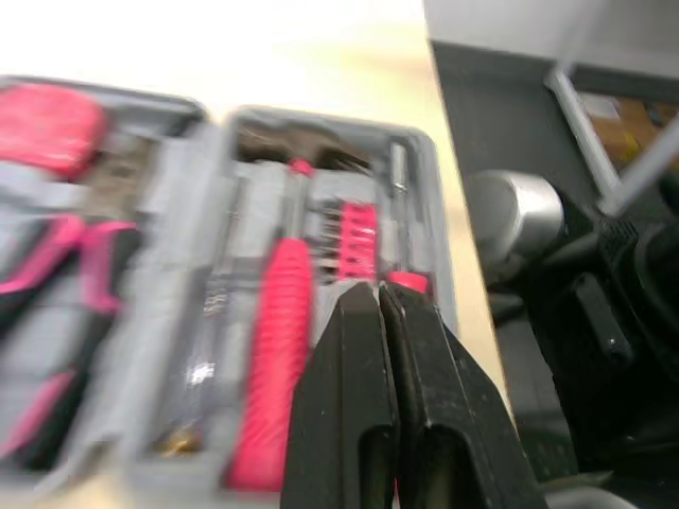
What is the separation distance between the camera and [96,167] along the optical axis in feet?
0.682

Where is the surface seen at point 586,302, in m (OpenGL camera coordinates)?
(0.150, -0.029, -0.256)

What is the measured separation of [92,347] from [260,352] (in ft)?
0.204

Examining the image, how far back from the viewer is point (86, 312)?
165 mm

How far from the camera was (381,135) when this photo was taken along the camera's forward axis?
9.46 inches

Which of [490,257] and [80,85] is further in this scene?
[490,257]

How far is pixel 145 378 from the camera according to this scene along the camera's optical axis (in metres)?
0.149

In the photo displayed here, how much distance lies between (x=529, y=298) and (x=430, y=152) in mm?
160

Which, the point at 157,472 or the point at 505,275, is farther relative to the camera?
the point at 505,275

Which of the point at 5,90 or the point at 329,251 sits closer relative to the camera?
the point at 329,251

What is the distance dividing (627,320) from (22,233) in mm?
312

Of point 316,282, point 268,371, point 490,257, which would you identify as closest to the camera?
point 268,371

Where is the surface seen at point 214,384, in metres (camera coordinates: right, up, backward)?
(-0.047, -0.048, -0.155)

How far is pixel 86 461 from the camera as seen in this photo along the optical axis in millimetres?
140

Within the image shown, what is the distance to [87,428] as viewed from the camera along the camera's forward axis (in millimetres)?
142

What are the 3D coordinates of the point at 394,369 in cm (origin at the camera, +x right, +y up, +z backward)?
(0.8, -1.8, -6.8)

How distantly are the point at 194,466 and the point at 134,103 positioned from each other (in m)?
0.193

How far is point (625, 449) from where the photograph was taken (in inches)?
9.50

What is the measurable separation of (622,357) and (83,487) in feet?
0.867

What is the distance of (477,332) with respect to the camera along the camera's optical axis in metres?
0.198

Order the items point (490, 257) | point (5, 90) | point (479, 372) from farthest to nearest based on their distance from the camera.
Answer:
point (490, 257)
point (5, 90)
point (479, 372)

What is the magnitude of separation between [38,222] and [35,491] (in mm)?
113

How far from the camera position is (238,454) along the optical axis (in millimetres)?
139
